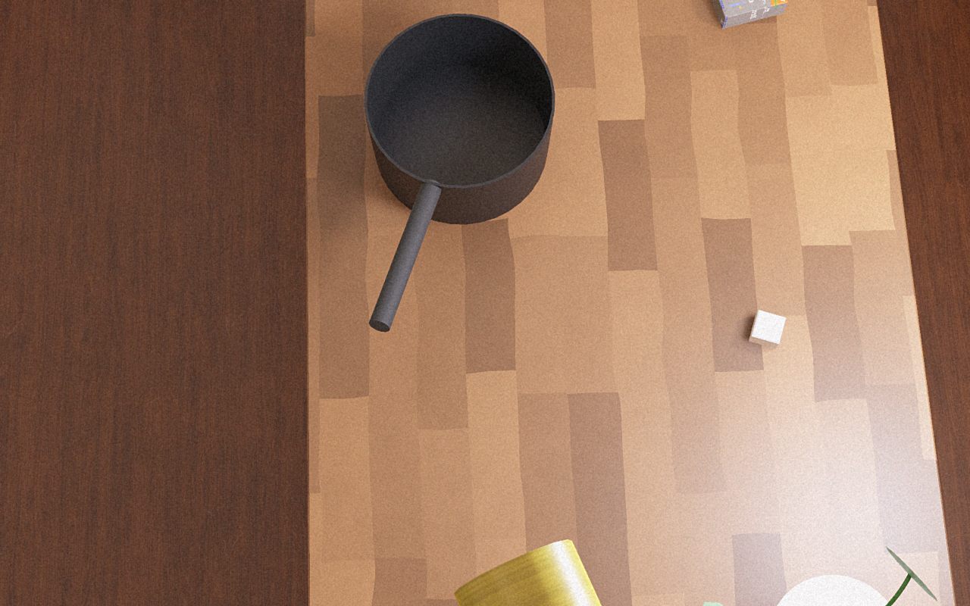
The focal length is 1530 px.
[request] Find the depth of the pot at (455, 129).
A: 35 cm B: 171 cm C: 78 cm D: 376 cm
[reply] B: 171 cm
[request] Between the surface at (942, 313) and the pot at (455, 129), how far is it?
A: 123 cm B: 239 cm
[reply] A: 123 cm
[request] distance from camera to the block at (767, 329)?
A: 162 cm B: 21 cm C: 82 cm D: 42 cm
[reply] A: 162 cm
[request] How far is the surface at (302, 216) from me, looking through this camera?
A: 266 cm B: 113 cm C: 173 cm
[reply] A: 266 cm
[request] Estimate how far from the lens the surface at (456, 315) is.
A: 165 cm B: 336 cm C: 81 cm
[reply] A: 165 cm
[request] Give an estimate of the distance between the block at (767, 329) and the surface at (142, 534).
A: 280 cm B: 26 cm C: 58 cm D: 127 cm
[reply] D: 127 cm
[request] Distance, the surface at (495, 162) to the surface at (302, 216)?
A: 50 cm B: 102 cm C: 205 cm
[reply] B: 102 cm
